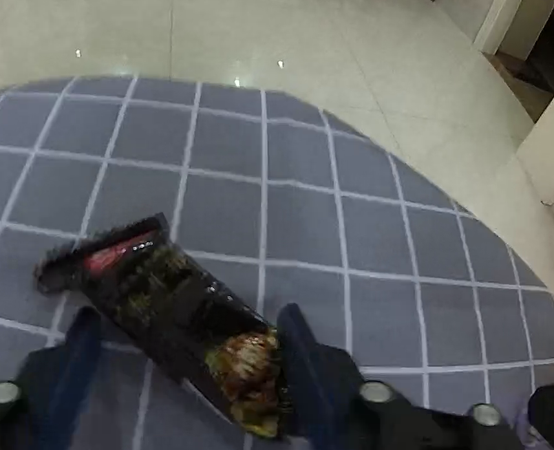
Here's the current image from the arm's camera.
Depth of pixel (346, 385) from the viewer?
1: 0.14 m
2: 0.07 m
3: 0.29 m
2: 0.07 m
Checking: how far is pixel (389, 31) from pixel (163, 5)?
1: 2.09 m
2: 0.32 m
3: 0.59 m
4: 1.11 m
4: 1.11 m
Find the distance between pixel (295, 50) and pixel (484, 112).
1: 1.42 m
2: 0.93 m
2: 0.93 m
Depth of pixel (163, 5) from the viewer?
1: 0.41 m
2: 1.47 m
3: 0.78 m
2: 1.47 m
